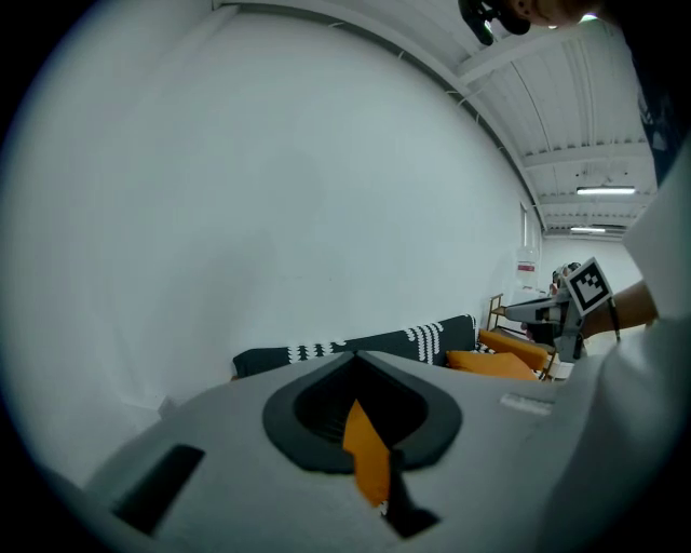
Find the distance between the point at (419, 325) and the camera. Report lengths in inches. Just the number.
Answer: 34.6
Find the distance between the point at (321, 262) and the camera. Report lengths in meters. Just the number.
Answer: 0.617
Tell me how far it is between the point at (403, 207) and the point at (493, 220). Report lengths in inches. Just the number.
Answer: 48.9
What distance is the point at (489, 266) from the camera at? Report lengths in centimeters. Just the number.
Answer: 123.0
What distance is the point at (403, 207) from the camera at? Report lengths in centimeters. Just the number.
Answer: 75.3
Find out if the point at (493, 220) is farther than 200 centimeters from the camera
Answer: No
